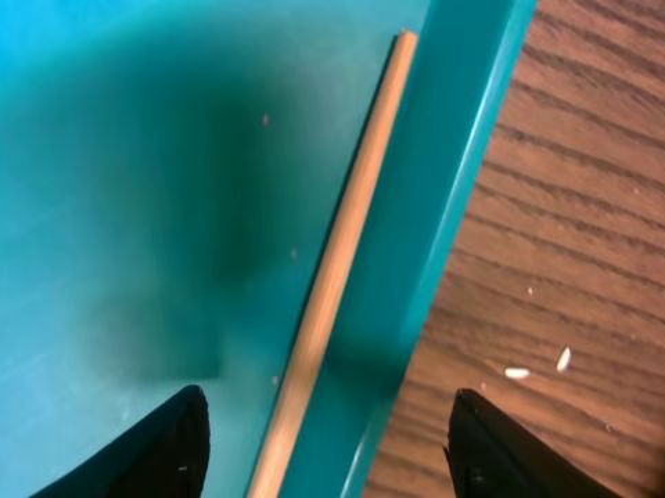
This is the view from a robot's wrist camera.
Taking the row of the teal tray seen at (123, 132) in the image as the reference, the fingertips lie below it.
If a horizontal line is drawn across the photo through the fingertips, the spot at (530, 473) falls below it.
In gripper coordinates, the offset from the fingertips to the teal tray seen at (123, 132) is 0.042 m to the left, 0.054 m up and 0.021 m forward.
